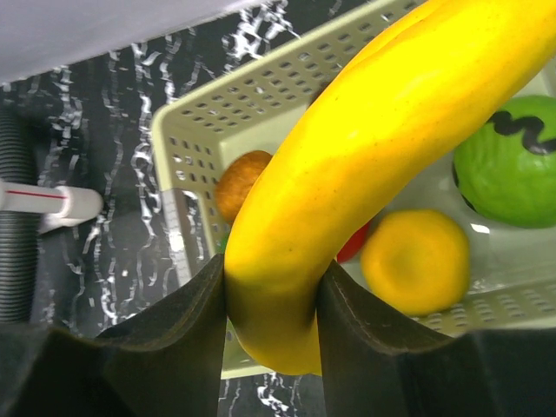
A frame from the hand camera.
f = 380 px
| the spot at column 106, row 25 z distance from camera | 40 cm. |
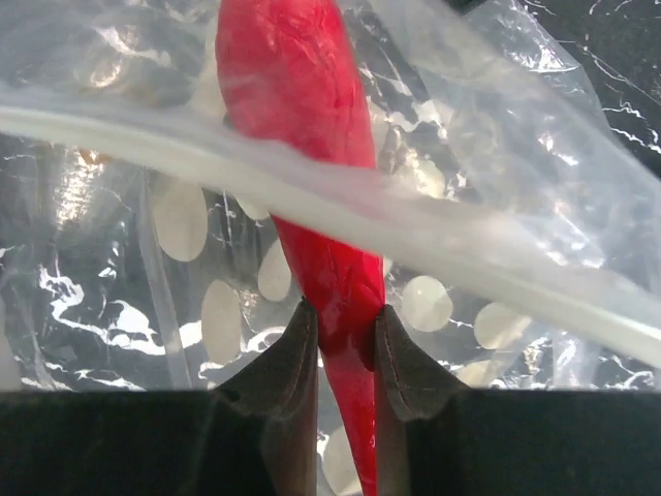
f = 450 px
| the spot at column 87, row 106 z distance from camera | 19 cm. |
